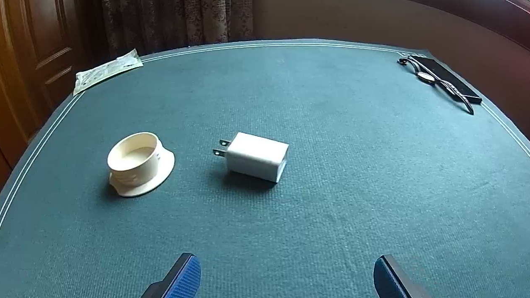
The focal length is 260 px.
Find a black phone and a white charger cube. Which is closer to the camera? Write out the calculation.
Black phone: pixel (442, 73), depth ≈ 38.1 cm
White charger cube: pixel (248, 154), depth ≈ 18.9 cm
Comparison: 18.9 < 38.1
Closer to the camera: white charger cube
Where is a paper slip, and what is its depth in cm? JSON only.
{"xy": [86, 79], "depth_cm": 35.4}
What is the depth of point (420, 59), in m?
0.42
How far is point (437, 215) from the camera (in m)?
0.18
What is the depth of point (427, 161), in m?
0.23
